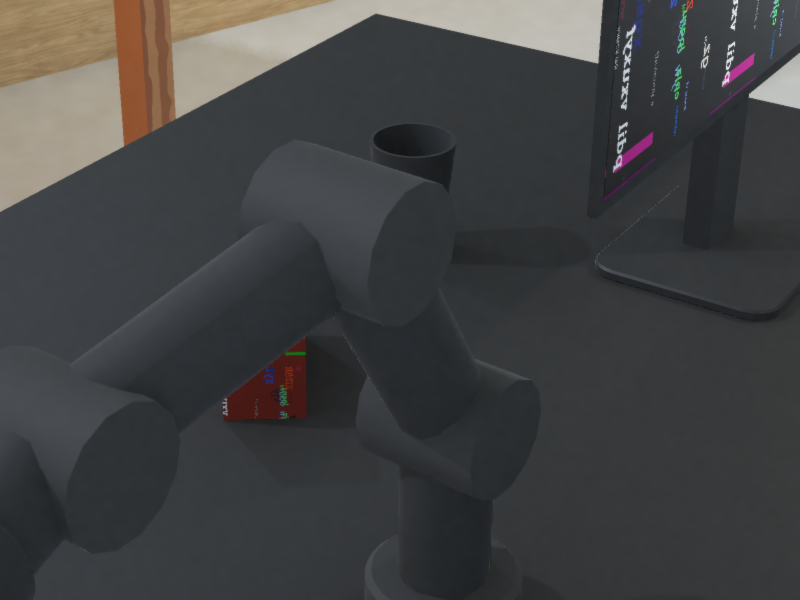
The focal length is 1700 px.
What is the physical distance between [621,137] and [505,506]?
0.919 ft

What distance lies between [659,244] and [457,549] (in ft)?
1.84

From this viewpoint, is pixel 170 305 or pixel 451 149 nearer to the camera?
pixel 170 305

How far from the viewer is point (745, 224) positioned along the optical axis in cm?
154.7

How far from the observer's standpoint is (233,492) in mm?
1191

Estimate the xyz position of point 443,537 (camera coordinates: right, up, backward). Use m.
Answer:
(0.026, -0.142, -1.017)

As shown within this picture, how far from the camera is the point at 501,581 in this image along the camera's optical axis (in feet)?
3.46

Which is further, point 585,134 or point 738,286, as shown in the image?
point 585,134

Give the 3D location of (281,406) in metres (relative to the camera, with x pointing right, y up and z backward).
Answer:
(-0.088, -0.079, -1.267)

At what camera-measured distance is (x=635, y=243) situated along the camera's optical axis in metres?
1.51

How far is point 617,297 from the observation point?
144.5 centimetres

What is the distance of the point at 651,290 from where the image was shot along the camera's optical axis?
1.45 meters

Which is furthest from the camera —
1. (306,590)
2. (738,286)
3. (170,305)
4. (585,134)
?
(585,134)

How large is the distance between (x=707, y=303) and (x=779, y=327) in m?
0.06

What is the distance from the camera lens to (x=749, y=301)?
55.95 inches

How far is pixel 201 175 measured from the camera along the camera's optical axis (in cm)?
164.6

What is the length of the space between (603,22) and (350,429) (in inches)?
13.77

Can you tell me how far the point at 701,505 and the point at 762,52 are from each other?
451 mm

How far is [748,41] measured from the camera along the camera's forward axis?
1.41 m

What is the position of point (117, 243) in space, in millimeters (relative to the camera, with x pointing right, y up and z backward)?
(-252, 50, -1519)

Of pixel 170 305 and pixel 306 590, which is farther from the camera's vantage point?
pixel 306 590

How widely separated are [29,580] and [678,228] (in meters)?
0.92

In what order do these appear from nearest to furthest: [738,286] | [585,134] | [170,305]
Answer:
[170,305], [738,286], [585,134]
